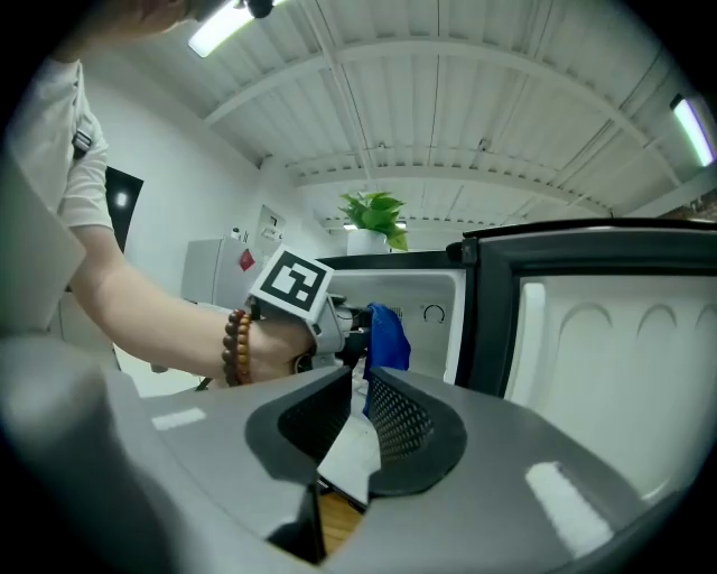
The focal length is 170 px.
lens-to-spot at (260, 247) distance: 1.92 metres
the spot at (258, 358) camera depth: 0.14 metres
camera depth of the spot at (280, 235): 2.26 metres
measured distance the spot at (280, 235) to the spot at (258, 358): 2.50 metres
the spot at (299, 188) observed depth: 2.44 metres
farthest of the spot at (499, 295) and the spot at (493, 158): the spot at (493, 158)
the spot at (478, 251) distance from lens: 0.11 metres
